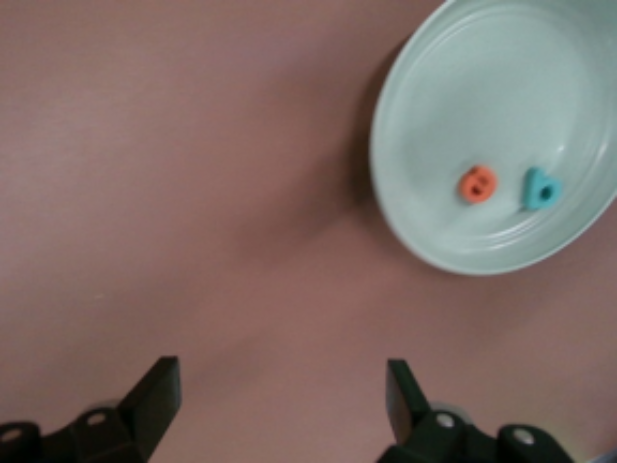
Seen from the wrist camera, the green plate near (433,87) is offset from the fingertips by 3.7 inches right.
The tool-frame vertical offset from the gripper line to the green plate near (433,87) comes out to 5.7 inches up.
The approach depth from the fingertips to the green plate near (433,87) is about 3.9 inches.
